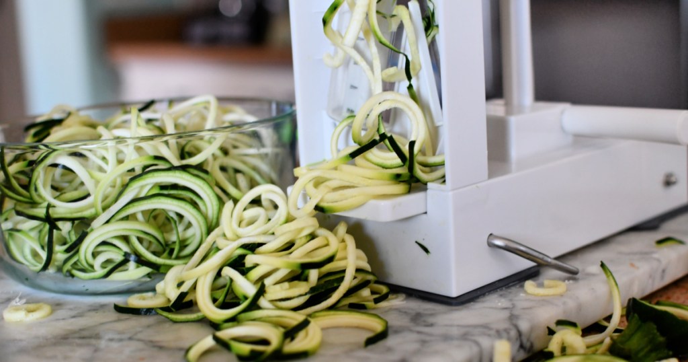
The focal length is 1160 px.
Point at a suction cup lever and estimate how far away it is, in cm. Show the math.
Position in the image: (529, 254)
Opposite edges: (487, 237), (577, 272)
Span in the image = sqrt((577 - 487)^2 + (272 - 237)^2) = 97 px
Real span: about 5.0 cm
Depth = focal length * real span / span in the image = 1160 * 5.0 / 97 = 59.8 cm
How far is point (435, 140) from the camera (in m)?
0.608
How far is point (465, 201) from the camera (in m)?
0.586
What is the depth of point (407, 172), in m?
0.587
